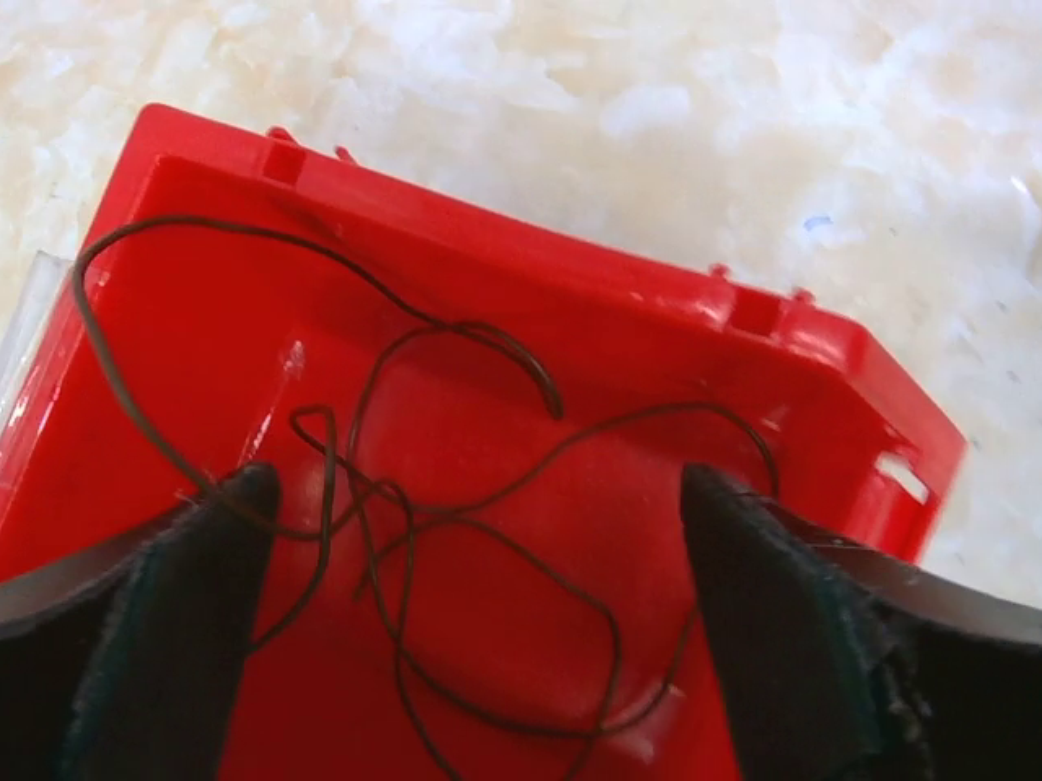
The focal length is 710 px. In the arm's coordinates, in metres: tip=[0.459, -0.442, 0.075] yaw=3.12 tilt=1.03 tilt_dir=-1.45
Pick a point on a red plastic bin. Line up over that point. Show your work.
Red plastic bin: at (248, 329)
Spot straight below the gripper: (516, 484)
Error right in the image ≈ -0.065 m
Error up in the image ≈ 0.041 m
Image right, in the arm's axes = (cos(yaw), sin(yaw)) = (cos(3.12), sin(3.12)) = (-1.000, 0.022)
Image up, in the arm's axes = (-sin(yaw), cos(yaw)) = (-0.022, -1.000)
Move = error right × image right + error up × image up = -0.065 × (-1.000, 0.022) + 0.041 × (-0.022, -1.000) = (0.064, -0.042) m
Goal = tip + move = (0.459, -0.442) + (0.064, -0.042) = (0.523, -0.484) m
Distance to move = √(0.064² + (-0.042)²) = 0.077 m
Already lined up (within 0.02 m)? 0.077 ≥ 0.02, so no
